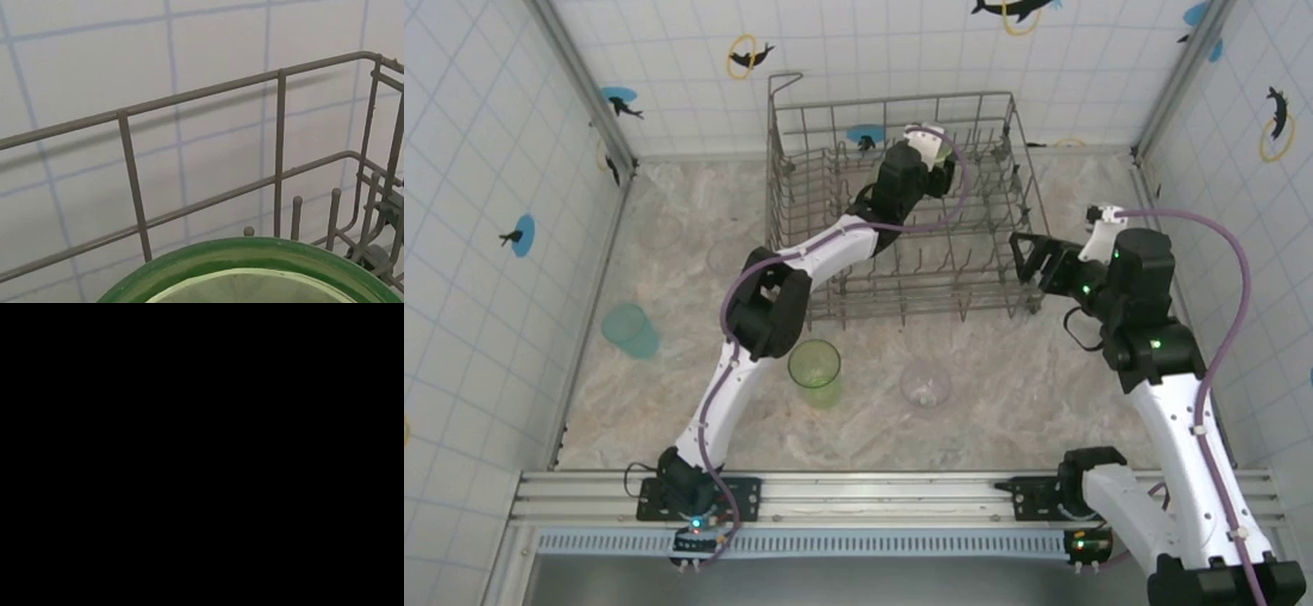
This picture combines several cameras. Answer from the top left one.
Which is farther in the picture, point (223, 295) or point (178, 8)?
point (178, 8)

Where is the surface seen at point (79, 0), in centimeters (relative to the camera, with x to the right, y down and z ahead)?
(-5.9, -7.3, 24.0)

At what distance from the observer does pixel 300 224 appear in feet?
1.20

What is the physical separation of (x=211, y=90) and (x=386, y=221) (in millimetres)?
144

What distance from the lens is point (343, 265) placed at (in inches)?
3.67

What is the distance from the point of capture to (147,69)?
0.27m

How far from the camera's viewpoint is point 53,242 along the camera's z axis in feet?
0.96

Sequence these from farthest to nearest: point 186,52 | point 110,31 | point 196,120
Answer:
point 196,120, point 186,52, point 110,31

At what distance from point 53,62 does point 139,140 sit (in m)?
0.07

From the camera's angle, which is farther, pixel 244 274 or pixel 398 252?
pixel 398 252

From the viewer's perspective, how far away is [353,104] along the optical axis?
0.34m

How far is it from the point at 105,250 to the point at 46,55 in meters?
0.13

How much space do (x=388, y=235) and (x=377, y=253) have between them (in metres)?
0.01

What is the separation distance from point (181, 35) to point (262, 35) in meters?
0.05

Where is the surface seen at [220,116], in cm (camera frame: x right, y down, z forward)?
(1.3, -2.2, 30.0)

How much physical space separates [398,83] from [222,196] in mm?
120

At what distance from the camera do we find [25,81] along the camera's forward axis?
0.810 feet

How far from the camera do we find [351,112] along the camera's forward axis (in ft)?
1.12

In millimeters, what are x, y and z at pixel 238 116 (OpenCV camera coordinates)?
(24, -22, 305)

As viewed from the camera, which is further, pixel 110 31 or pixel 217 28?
pixel 217 28

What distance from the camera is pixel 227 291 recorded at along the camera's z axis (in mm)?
94

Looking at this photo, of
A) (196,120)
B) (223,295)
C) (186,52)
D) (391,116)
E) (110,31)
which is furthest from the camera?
(391,116)

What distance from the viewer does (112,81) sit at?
263 millimetres
